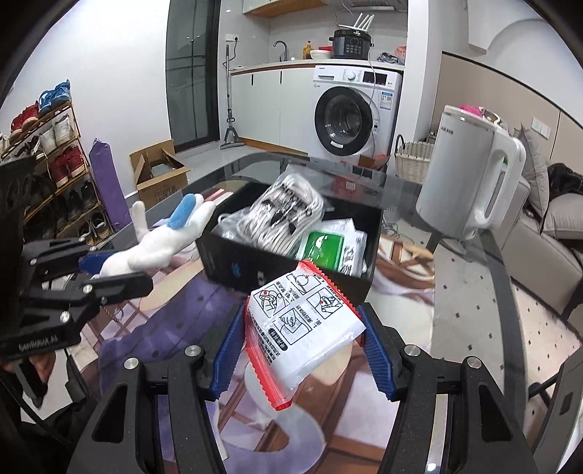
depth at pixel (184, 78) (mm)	1457
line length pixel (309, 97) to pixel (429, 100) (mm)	842
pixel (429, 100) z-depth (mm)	1049
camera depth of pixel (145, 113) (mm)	979
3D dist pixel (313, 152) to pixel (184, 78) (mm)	1574
